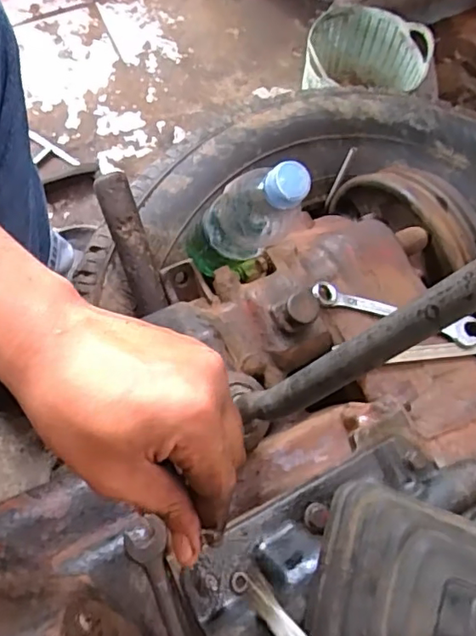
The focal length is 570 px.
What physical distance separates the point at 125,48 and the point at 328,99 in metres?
0.42

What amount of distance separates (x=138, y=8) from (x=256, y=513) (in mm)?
859

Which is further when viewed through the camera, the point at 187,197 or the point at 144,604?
the point at 187,197

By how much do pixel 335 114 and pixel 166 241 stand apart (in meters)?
0.26

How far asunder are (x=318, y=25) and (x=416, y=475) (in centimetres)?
63.3

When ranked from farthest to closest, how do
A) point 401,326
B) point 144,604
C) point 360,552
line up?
point 144,604 > point 360,552 > point 401,326

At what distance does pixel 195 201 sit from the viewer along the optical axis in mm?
628

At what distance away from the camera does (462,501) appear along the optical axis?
40.8 cm

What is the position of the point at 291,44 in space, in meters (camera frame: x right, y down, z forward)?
(0.088, -0.446, 0.890)

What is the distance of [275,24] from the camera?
35.04 inches

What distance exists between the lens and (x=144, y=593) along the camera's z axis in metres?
0.38

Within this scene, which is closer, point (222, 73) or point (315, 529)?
point (315, 529)

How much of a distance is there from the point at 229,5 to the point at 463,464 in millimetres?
810

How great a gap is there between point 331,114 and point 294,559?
1.636 ft

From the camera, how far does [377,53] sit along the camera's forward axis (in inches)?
32.05

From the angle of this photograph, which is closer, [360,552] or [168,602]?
[360,552]

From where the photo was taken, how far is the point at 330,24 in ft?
2.55

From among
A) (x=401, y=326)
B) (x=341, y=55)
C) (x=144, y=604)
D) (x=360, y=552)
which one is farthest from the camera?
(x=341, y=55)

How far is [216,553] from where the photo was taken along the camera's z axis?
38.1 cm

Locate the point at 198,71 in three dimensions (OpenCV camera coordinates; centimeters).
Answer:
(-6.4, -39.8, 88.0)

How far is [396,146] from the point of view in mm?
678

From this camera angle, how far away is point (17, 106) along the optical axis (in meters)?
0.40

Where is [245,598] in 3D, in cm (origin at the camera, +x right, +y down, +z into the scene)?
(0.4, 17.5, 37.5)
